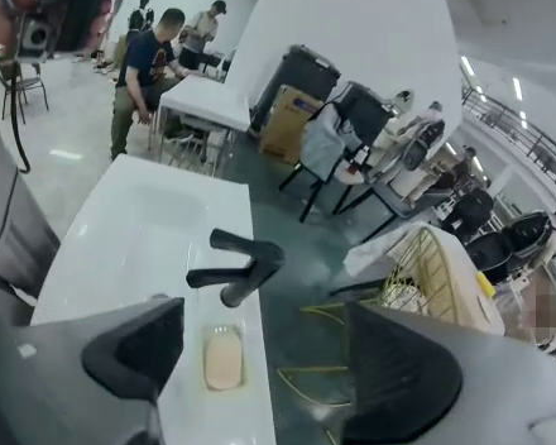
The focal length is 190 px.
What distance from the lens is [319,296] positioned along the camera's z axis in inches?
43.11

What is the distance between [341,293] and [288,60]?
1.96 metres

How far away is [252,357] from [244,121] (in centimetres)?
100.7

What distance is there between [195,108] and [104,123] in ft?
4.11

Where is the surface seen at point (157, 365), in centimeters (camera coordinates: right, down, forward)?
(-5.2, 6.6, 6.5)

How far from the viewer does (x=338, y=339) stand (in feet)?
3.21

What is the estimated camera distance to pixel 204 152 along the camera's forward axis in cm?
137.2

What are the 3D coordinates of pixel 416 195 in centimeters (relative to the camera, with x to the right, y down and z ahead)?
(291.6, -53.1, 356.1)

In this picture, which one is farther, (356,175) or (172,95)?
(356,175)

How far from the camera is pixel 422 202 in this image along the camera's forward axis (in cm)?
121.7

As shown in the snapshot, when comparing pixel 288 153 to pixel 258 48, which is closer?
pixel 258 48

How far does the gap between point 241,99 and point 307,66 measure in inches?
30.86

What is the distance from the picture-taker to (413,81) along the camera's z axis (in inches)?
83.73

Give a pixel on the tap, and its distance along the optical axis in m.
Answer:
[257,263], 0.252 m

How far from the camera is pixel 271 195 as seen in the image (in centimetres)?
145.6

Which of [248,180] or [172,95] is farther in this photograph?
[248,180]

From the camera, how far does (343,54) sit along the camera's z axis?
68.12 inches

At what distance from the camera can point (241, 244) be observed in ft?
0.77

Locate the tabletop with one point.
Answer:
(145, 225)
